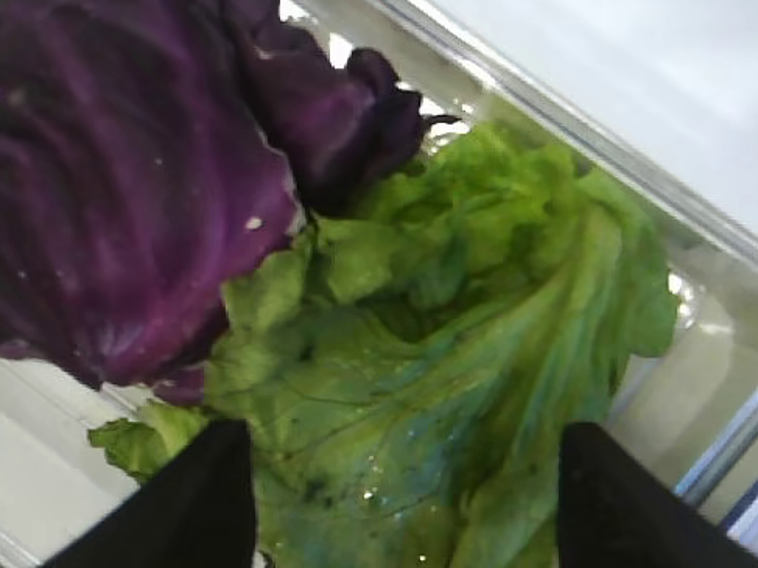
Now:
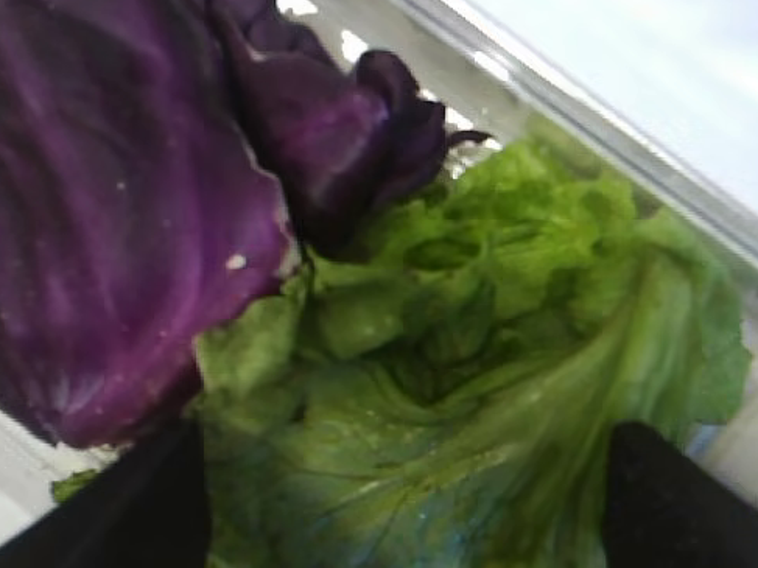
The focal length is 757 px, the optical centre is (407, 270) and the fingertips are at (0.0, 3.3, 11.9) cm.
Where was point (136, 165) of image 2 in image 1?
[169, 145]
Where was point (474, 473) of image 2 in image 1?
[452, 396]
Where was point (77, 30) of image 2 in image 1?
[115, 35]
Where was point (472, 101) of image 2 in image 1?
[444, 91]
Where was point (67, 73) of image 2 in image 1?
[109, 70]
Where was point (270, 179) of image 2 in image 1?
[278, 155]
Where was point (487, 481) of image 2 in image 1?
[463, 402]
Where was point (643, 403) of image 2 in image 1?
[586, 331]
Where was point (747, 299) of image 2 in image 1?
[675, 250]
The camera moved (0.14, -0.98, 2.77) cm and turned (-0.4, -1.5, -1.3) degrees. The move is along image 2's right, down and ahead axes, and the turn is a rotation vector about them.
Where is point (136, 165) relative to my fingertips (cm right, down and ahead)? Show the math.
In image 1: (169, 145)
Lens distortion: small
With the camera's turn undone = (169, 145) rotated by (0.4, 1.5, 1.3) degrees = (193, 135)
Parallax in x = 193 − 136 = 57 px
Pixels from centre = 193 − 407 = -214 px
Depth = (focal length × move right − pixels from centre × move ahead) / parallax = (757 × 0.14 − (-214) × 2.77) / 57 = (105.98 − (-592.78)) / 57 = 698.76 / 57 = 12.3 cm
Right of the camera = (x − centre x) × depth / focal length = (136 − 407) × 12.3 / 757 = -4.4 cm
Down from the camera = (y − centre y) × depth / focal length = (165 − 270) × 12.3 / 757 = -1.7 cm
Offset = (right, down, depth) − fingertips = (-4.4, -1.7, 12.3) − (0.0, 3.3, 11.9) = (-4.4, -5.0, 0.4) cm
Between the fingers? no
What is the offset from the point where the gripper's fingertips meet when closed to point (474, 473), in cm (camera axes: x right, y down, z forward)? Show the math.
In image 1: (452, 396)
Lens distortion: small
With the camera's turn undone = (452, 396) rotated by (0.4, 1.5, 1.3) degrees = (469, 392)
Parallax in y = 392 − 473 = -81 px
Pixels from centre = 392 − 270 = 122 px
Depth = (focal length × move down − pixels from centre × move ahead) / parallax = (757 × (-0.98) − 122 × 2.77) / (-81) = (-741.86 − 337.94) / (-81) = -1079.8 / (-81) = 13.3 cm
Right of the camera = (x − centre x) × depth / focal length = (474 − 407) × 13.3 / 757 = 1.2 cm
Down from the camera = (y − centre y) × depth / focal length = (473 − 270) × 13.3 / 757 = 3.6 cm
Offset = (right, down, depth) − fingertips = (1.2, 3.6, 13.3) − (0.0, 3.3, 11.9) = (1.2, 0.3, 1.4) cm
Between the fingers? maybe
